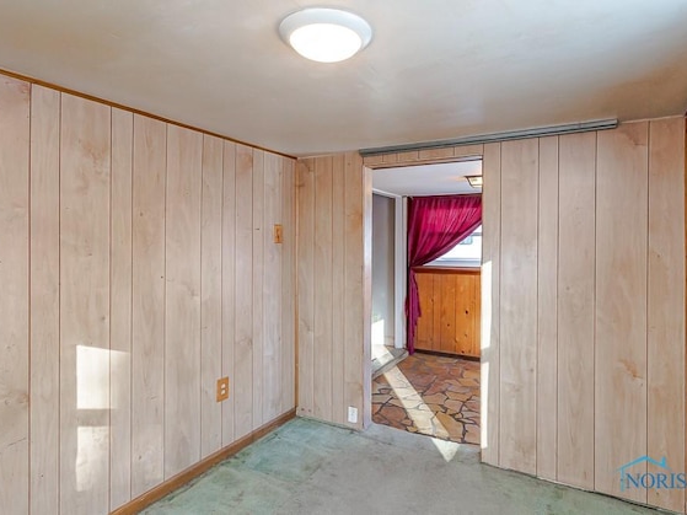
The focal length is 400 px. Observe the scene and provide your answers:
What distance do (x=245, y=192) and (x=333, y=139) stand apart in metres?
0.73

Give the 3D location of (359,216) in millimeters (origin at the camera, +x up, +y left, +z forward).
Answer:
(315, -126, 3134)

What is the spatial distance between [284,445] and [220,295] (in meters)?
1.18

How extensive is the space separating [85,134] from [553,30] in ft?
6.77

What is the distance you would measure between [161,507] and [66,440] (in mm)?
667

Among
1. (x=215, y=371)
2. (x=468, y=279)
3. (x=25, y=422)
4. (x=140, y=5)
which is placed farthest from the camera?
(x=468, y=279)

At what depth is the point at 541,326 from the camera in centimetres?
248

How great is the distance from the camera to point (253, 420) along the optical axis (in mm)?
2996

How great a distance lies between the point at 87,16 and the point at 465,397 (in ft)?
12.7

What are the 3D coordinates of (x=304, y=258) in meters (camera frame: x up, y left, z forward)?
(-0.01, 0.32, 3.38)

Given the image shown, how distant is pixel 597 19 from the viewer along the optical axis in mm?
1218

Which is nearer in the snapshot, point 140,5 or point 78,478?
point 140,5

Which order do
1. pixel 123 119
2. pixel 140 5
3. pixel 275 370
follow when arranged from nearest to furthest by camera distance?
pixel 140 5 → pixel 123 119 → pixel 275 370

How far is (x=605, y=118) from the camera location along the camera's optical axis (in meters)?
2.19

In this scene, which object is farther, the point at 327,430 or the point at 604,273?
the point at 327,430

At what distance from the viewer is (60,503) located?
1.93 meters

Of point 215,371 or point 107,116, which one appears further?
point 215,371

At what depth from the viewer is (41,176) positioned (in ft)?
6.10

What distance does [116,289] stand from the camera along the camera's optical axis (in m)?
2.15

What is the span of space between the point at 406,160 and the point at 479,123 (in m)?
0.69

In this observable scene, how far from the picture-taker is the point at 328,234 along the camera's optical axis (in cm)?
326

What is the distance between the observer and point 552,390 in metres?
2.45

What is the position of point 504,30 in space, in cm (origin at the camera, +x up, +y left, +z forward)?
(74, -53, 130)
